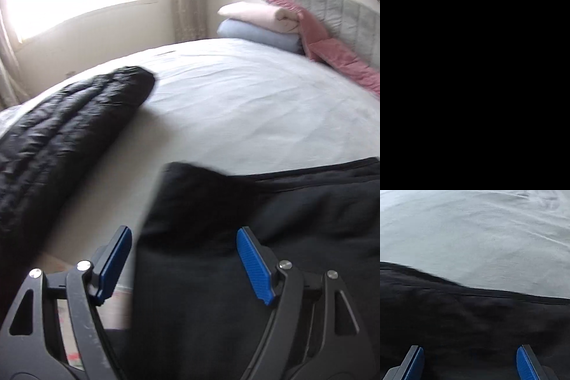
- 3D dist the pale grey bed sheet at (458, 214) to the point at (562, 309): 23.3 cm
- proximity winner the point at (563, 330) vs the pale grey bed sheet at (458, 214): the point at (563, 330)
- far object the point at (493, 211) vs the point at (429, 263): the point at (493, 211)
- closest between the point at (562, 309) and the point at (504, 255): the point at (562, 309)
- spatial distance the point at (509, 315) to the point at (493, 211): 23.6 cm
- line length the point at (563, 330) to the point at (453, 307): 8.6 cm
